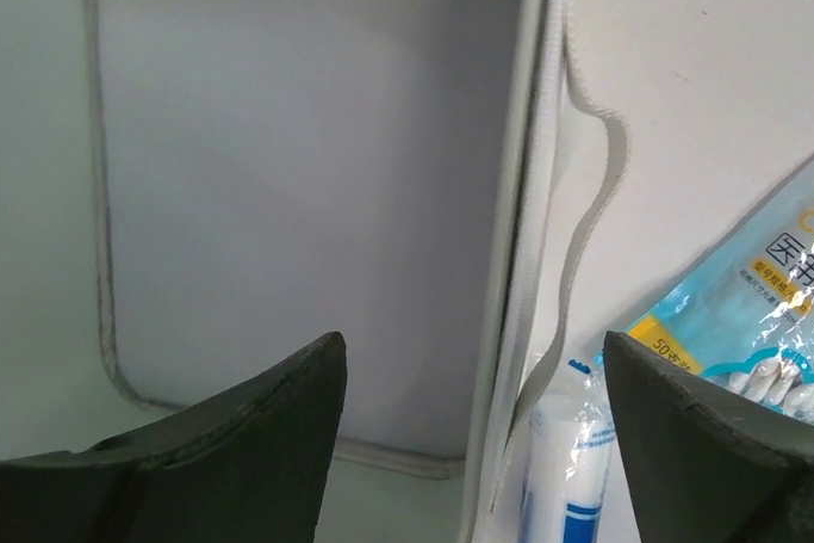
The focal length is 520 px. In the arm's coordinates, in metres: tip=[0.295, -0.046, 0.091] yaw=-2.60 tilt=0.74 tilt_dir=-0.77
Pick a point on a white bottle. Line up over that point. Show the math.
White bottle: at (571, 418)
Where the gripper would land: (513, 297)
Gap right in the picture ≈ 0.026 m
Gap up in the picture ≈ -0.052 m
Picture right, in the arm's axes = (cos(yaw), sin(yaw)) = (cos(-2.60), sin(-2.60)) = (-0.857, -0.516)
Picture up, in the arm's axes = (-sin(yaw), cos(yaw)) = (0.516, -0.857)
Move = gap right · picture right + gap up · picture up = 0.026 · (-0.857, -0.516) + (-0.052) · (0.516, -0.857) = (-0.049, 0.031) m
Target = tip + move = (0.295, -0.046) + (-0.049, 0.031) = (0.246, -0.015) m
Distance to move = √((-0.049)² + 0.031²) = 0.058 m
Lined up before the move (within 0.02 m)? 0.058 ≥ 0.02, so no
